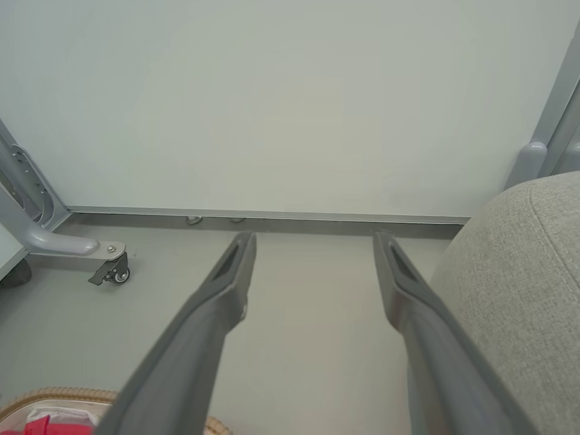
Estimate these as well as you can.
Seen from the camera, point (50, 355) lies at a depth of fifty-one centimetres.
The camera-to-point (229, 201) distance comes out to sixty-one centimetres.
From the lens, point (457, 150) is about forty-seven centimetres away.
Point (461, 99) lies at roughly forty-two centimetres from the camera.
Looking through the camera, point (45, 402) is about thirty-one centimetres away.
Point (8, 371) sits forty-nine centimetres from the camera.
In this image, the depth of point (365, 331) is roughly forty-eight centimetres.
